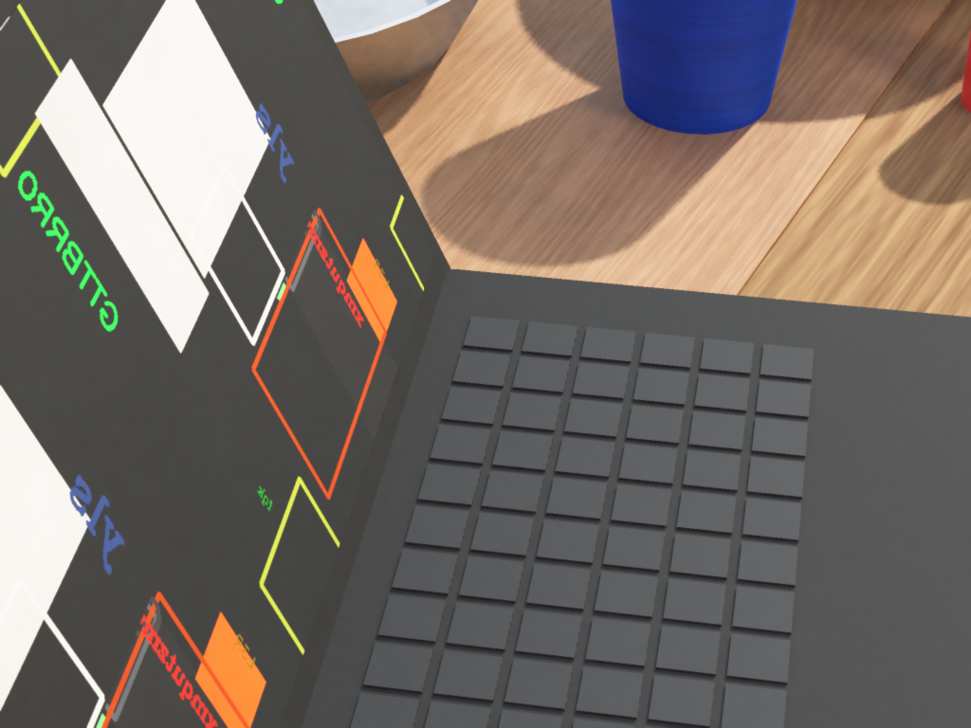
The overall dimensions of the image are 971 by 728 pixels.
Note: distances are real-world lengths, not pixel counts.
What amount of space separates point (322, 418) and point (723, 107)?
0.263 meters

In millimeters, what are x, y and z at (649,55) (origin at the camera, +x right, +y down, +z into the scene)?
(61, -115, 801)

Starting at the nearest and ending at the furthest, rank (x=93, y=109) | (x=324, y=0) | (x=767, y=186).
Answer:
(x=93, y=109), (x=767, y=186), (x=324, y=0)

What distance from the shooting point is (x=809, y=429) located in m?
0.658

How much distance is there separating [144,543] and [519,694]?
116 millimetres

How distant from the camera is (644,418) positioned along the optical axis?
0.661 m

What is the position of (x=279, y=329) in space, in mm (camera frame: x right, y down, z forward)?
(-57, -10, 601)

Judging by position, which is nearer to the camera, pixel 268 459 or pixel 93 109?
pixel 93 109

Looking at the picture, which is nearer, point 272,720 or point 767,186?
point 272,720

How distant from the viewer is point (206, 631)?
528 millimetres

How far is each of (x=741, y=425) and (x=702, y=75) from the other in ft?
0.615

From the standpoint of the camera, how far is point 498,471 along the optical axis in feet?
2.104

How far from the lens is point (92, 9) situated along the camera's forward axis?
0.547 metres

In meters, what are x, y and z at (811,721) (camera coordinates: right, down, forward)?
(0.085, 0.093, 0.562)

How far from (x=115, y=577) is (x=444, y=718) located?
109mm

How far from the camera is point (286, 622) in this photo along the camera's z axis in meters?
0.566

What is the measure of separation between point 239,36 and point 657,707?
225mm

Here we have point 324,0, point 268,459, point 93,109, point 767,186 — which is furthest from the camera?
point 324,0

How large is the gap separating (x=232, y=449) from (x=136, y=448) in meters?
0.047

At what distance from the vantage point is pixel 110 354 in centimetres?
51.6

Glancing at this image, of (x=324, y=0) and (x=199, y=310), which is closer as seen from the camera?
(x=199, y=310)

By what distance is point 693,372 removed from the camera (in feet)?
2.234

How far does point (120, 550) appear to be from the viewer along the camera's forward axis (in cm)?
50.1
